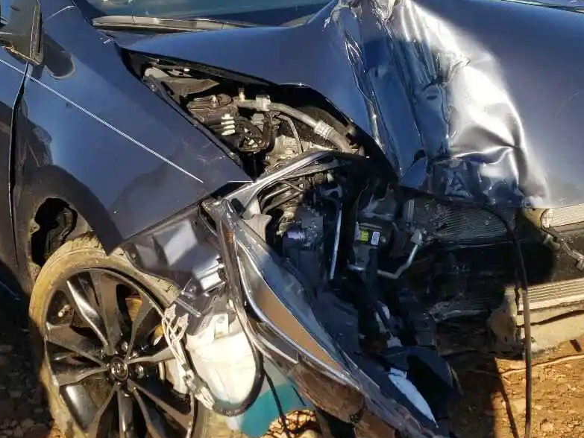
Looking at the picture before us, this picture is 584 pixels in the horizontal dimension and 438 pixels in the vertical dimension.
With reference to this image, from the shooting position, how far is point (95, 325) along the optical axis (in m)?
2.62

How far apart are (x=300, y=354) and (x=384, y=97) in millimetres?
650

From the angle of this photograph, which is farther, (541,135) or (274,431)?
(274,431)

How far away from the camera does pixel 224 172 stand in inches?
85.0

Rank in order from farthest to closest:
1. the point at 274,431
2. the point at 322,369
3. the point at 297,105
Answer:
the point at 274,431, the point at 297,105, the point at 322,369

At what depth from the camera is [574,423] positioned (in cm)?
293

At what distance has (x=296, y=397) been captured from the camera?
2.29 m

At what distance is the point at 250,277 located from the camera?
82.8 inches

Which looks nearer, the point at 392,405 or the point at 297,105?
the point at 392,405

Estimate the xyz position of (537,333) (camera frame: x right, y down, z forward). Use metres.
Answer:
(0.73, 0.34, 2.67)

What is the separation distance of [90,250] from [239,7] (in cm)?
92

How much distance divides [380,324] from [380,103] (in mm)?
544

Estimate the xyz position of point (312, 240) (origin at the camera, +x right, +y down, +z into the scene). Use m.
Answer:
(0.05, 0.05, 2.23)

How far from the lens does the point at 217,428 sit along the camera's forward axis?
2380 millimetres

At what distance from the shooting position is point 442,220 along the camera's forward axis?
2430 millimetres

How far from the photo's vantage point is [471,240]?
240 centimetres

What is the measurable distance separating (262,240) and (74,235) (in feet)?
2.51

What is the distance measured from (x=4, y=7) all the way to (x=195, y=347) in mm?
1311

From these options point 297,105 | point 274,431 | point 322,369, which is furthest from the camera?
point 274,431

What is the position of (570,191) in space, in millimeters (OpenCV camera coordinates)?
(666, -68, 2099)

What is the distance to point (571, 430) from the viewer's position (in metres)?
2.90

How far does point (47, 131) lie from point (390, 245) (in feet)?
3.44

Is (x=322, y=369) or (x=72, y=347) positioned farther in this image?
(x=72, y=347)
